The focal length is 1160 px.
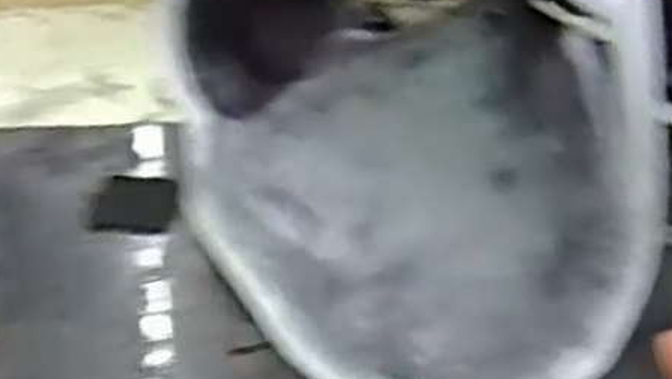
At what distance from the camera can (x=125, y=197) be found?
1.614 ft

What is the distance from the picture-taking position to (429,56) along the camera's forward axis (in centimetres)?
50.4

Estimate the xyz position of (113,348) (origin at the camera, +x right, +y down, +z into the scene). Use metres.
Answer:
(-0.083, 0.059, 0.444)

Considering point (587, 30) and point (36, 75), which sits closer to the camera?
point (587, 30)

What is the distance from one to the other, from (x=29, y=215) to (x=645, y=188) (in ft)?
0.806

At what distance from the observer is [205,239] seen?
47.5cm

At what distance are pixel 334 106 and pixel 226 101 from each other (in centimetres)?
4.6

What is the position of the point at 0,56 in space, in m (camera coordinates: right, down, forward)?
(-0.167, -0.067, 0.590)

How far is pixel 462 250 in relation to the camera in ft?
1.490

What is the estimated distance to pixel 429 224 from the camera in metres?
0.463

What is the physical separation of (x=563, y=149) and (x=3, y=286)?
22.3cm

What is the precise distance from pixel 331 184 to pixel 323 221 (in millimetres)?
19

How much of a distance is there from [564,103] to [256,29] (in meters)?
0.153

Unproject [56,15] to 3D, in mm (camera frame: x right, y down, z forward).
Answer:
(-145, -91, 610)

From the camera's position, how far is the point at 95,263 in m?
0.467

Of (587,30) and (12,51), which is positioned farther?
(12,51)

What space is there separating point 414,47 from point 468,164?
72mm

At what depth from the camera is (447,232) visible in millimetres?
460

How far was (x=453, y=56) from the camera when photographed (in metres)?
0.497

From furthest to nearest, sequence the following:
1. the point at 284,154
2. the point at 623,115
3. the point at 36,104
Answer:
1. the point at 36,104
2. the point at 284,154
3. the point at 623,115

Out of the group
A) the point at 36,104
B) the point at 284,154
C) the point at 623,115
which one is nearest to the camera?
the point at 623,115

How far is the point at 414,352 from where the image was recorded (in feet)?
1.435

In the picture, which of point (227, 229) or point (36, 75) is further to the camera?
point (36, 75)
